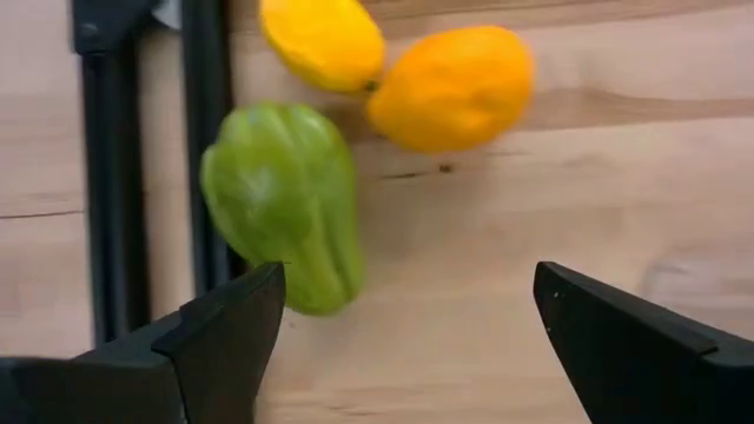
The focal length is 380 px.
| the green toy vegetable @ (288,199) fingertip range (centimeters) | 7 |
